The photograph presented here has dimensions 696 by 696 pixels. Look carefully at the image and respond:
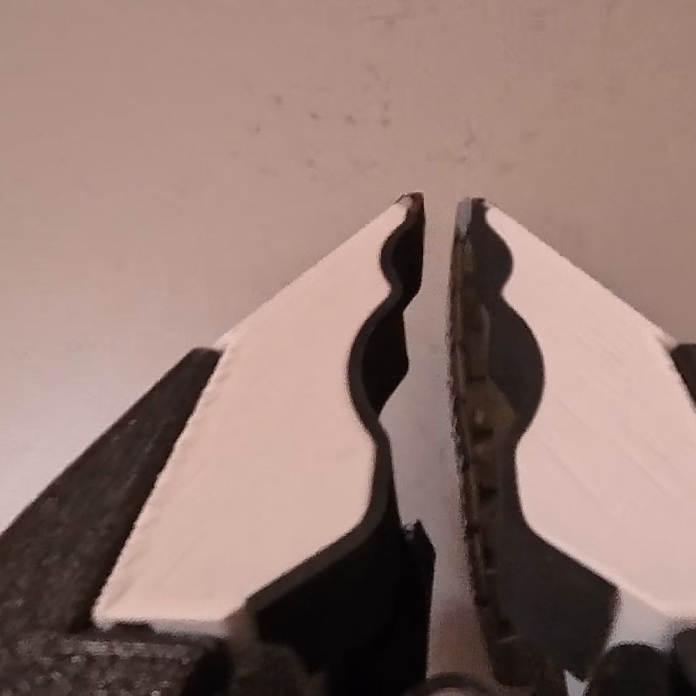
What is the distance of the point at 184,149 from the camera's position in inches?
8.67

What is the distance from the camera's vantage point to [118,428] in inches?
3.52

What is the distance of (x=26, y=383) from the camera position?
202mm

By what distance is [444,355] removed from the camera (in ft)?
0.605

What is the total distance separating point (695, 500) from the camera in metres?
0.071

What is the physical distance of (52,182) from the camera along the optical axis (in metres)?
0.223

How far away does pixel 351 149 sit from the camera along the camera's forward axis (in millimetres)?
211
